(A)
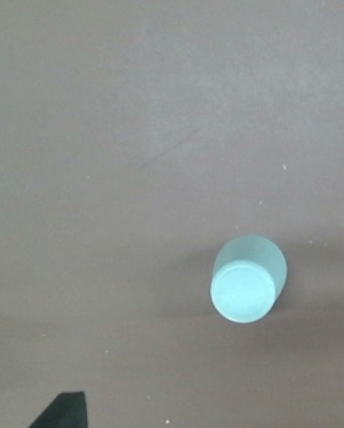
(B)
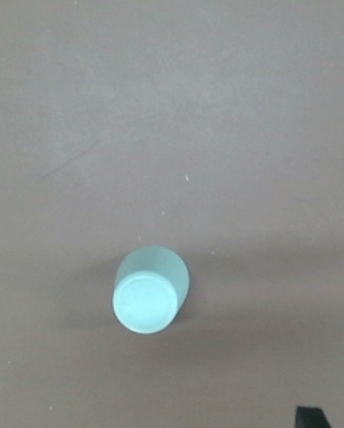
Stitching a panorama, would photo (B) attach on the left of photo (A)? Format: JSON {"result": "no"}
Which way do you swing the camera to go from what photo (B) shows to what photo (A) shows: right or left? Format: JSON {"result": "left"}
